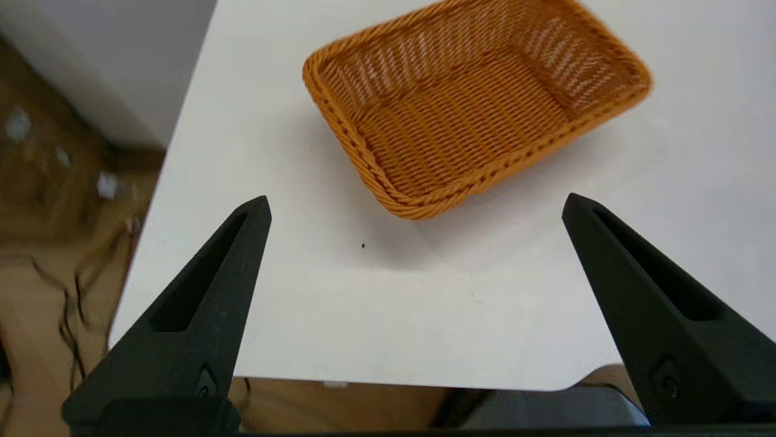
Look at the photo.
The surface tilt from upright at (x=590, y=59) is 14 deg.
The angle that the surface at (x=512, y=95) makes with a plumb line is 88 deg.
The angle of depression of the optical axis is 66 deg.
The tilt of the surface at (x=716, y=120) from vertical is 90 deg.
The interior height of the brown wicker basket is 7.9 cm.
